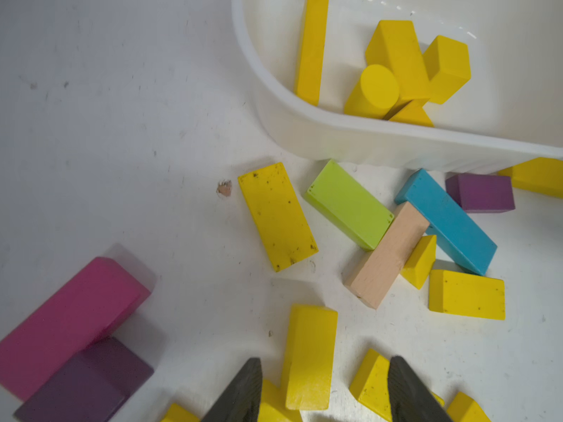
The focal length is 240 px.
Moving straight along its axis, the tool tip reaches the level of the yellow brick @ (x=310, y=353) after 38 mm.
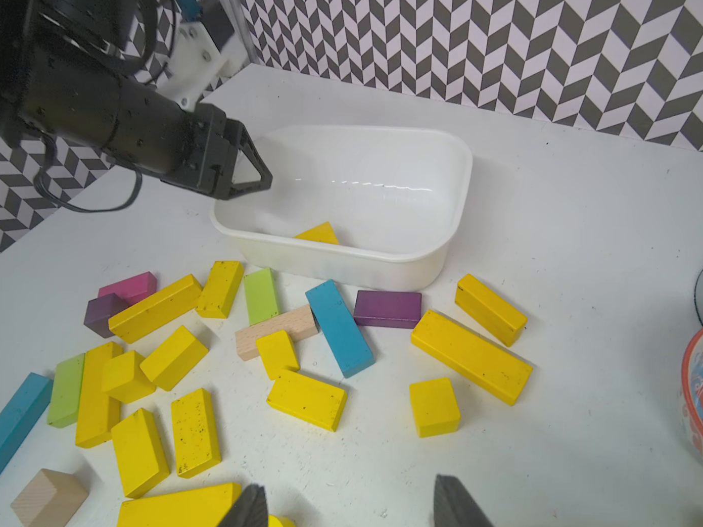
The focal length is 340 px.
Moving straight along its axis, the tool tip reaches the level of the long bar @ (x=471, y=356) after 161 mm.
